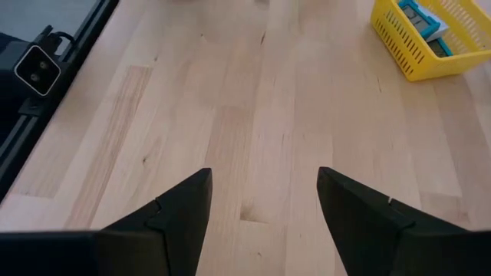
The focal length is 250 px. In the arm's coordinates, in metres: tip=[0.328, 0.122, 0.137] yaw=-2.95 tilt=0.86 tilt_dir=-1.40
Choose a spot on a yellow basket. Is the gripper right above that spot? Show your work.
Yellow basket: pixel (468, 34)
Where the gripper would land: (252, 230)
Gap right in the picture ≈ 0.302 m
Gap up in the picture ≈ 0.252 m
Picture right, in the arm's axes = (cos(yaw), sin(yaw)) = (cos(-2.95), sin(-2.95)) = (-0.982, -0.190)
Picture up, in the arm's axes = (-sin(yaw), cos(yaw)) = (0.190, -0.982)
Move = gap right × picture right + gap up × picture up = 0.302 × (-0.982, -0.190) + 0.252 × (0.190, -0.982) = (-0.249, -0.305) m
Target = tip + move = (0.328, 0.122) + (-0.249, -0.305) = (0.079, -0.183) m
Distance to move = √((-0.249)² + (-0.305)²) = 0.394 m
Lined up (within 0.02 m)? 0.394 ≥ 0.02, so no
